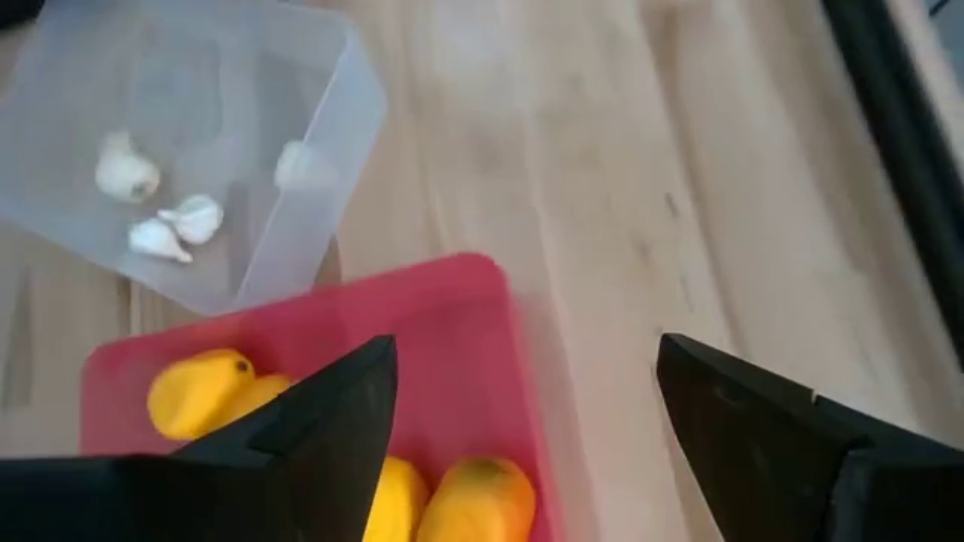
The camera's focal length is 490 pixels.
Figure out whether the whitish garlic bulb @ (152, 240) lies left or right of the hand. Left
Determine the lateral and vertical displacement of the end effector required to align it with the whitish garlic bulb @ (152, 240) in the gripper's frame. Left by 247 millimetres, down by 42 millimetres
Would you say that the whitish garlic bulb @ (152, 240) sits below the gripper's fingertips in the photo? No
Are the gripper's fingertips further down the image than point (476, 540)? No
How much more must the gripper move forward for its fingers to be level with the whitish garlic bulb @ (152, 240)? 228 millimetres
